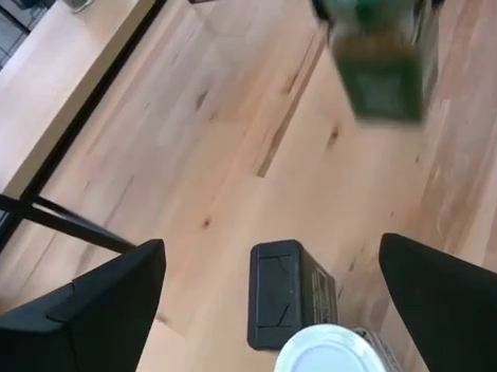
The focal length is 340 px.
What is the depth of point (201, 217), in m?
0.34
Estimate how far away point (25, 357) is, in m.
0.05
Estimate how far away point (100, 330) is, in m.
0.07
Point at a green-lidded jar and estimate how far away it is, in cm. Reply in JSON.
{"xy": [385, 30], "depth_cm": 14.3}
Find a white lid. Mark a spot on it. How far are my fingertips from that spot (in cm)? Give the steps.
Where the fingertips would meet: pixel (270, 253), depth ~ 11.0 cm
White lid: pixel (326, 353), depth ~ 13.3 cm
Forward = object depth - fingertip depth = 13.3 - 11.0 = 2.3 cm
Right of the fingertips ~ 2.4 cm
Down from the fingertips ~ 4.4 cm
Distance = sqrt(forward**2 + right**2 + down**2) = sqrt(2.3**2 + 2.4**2 + 4.4**2) = 5.5 cm
